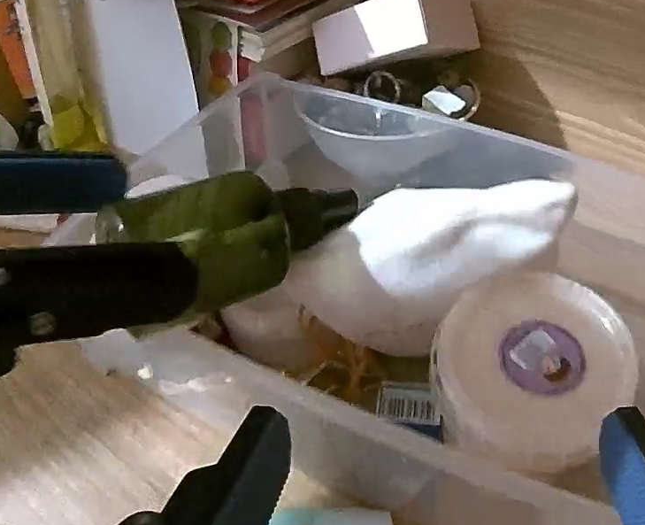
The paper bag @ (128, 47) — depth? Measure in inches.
12.2 inches

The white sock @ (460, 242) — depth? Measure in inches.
6.7 inches

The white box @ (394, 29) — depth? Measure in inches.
10.3 inches

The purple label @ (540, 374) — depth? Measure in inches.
6.0 inches

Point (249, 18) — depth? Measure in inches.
10.4 inches

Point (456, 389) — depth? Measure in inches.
6.0 inches

